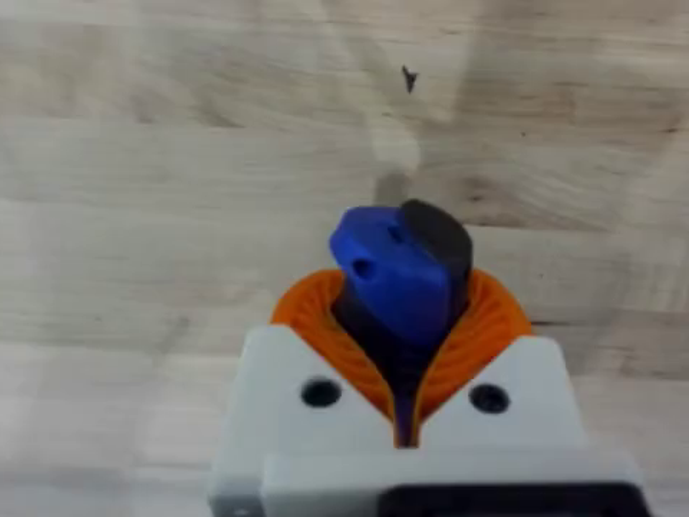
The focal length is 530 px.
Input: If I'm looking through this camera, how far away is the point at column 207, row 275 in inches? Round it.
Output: 12
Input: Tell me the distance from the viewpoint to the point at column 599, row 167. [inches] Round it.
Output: 10
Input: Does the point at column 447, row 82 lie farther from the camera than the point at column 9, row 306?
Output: No
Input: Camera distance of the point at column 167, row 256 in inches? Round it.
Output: 12
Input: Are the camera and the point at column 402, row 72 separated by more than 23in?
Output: No
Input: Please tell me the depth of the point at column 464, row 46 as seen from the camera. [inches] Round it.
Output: 10
